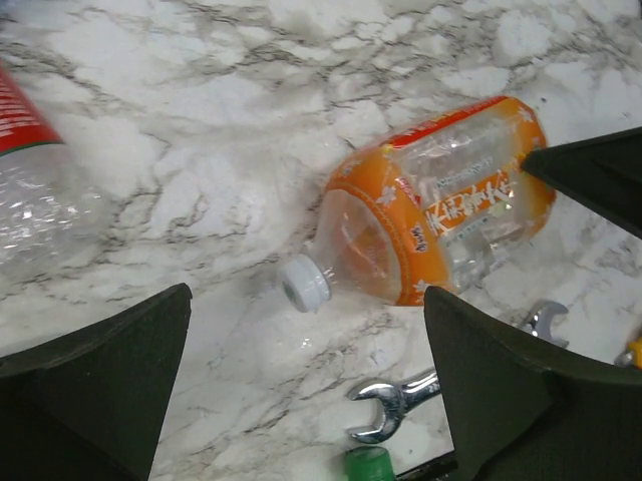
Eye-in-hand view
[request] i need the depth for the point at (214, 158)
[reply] roughly 24.5 centimetres
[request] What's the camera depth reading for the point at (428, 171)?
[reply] roughly 22.1 centimetres
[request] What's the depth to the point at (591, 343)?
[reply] roughly 36.9 centimetres
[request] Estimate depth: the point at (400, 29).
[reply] roughly 30.2 centimetres
